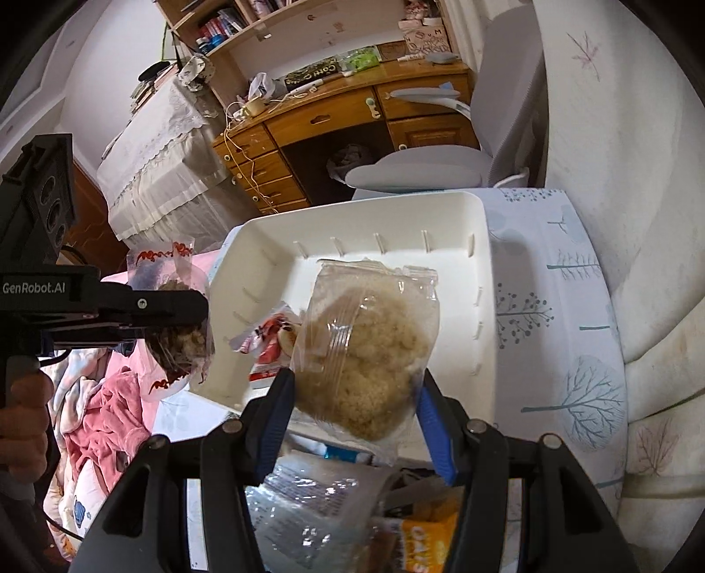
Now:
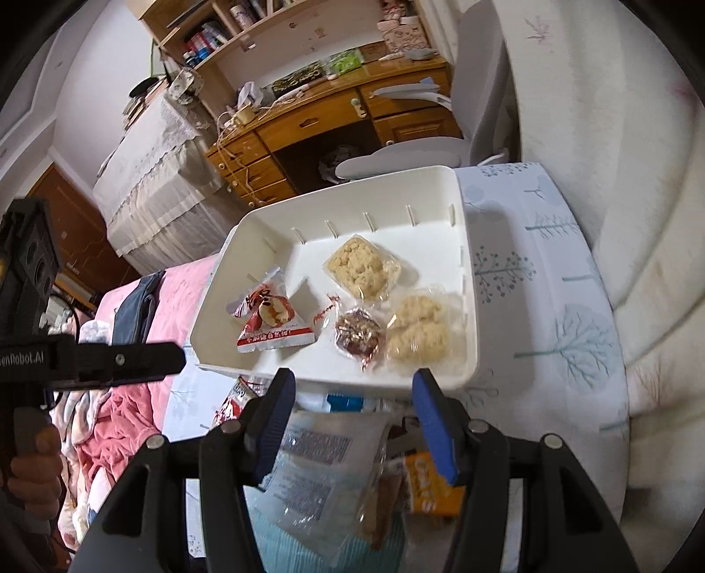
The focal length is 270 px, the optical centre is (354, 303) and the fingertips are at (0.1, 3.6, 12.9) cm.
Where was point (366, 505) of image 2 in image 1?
[359, 557]
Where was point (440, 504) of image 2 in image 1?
[432, 569]
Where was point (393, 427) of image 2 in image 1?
[390, 478]
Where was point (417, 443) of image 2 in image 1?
[416, 498]
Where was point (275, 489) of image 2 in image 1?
[266, 531]
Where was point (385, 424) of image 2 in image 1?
[382, 475]
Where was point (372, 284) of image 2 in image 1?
[379, 318]
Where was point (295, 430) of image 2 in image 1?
[289, 474]
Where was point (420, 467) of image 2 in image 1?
[416, 534]
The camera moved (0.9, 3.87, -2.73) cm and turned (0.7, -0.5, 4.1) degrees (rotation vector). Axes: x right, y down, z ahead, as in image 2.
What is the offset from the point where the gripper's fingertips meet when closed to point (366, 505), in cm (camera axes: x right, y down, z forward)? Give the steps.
Match in image 1: (359, 557)
Lens distortion: too large to triangulate
Depth by eye: about 15.1 cm
Right of the camera: about 0.8 cm
Down from the camera: about 14.2 cm
Offset = (right, down, depth) - fingertips = (0.8, 14.2, 15.1) - (0.1, 3.6, 12.9) = (0.7, 10.6, 2.2) cm
If I closed now, would that point be between the fingertips? no
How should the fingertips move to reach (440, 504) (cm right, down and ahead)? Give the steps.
Match in image 1: (432, 569)
Lens distortion: too large to triangulate
Depth by eye: about 12.3 cm
Right of the camera: about 5.2 cm
Down from the camera: about 12.1 cm
Offset = (right, down, depth) - fingertips = (5.2, 12.1, 12.3) - (0.1, 3.6, 12.9) = (5.1, 8.5, -0.6) cm
If I closed now, would that point be between the fingertips? no
